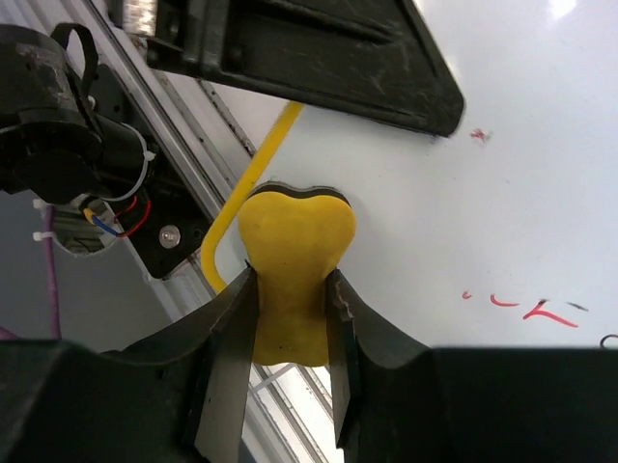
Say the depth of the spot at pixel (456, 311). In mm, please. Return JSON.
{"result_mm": 152}

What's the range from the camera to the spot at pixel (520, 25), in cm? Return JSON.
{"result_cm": 12.2}

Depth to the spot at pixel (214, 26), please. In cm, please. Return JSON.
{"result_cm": 10.0}

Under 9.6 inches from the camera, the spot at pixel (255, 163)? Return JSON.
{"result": true}

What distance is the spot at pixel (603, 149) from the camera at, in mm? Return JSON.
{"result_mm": 133}

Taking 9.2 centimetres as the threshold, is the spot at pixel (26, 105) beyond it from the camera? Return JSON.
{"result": true}

